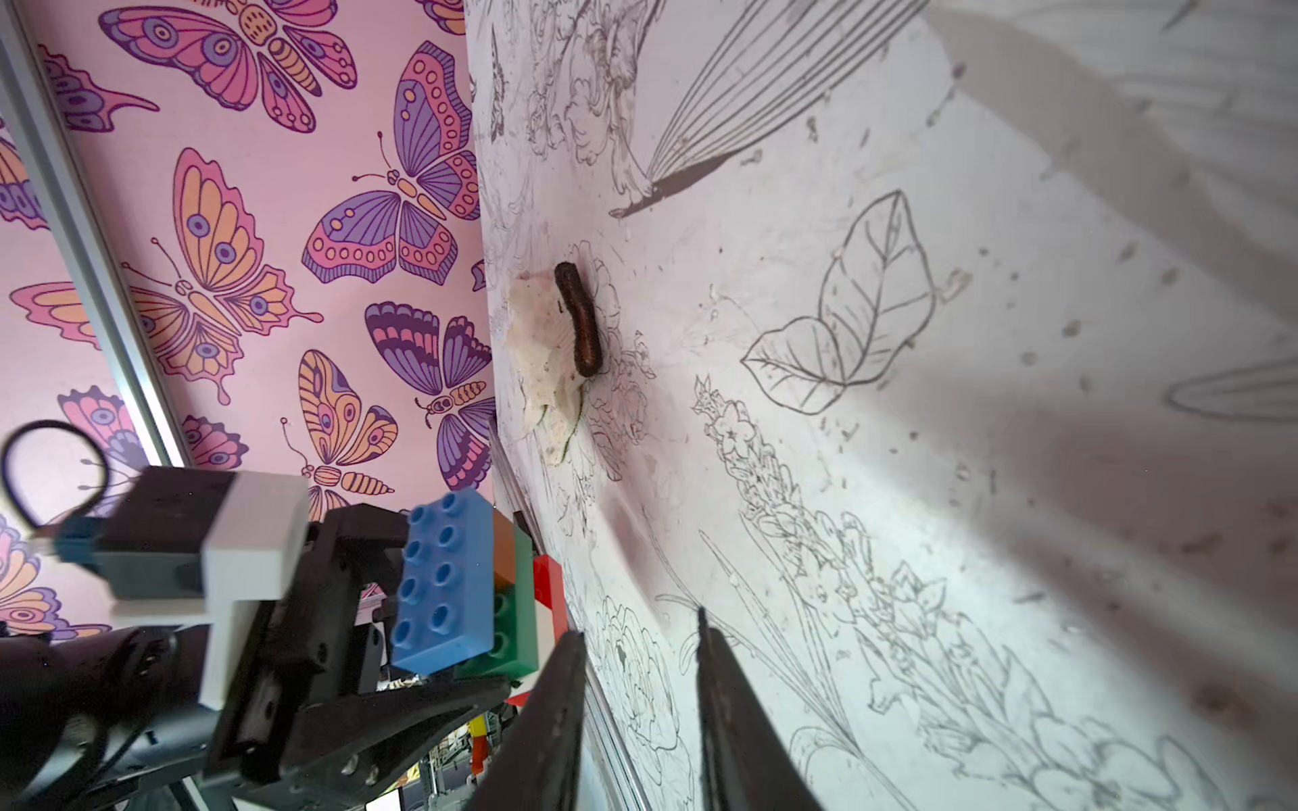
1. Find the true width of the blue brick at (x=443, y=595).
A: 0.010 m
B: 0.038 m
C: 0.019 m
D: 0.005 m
B
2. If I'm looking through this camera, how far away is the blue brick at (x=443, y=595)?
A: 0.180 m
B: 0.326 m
A
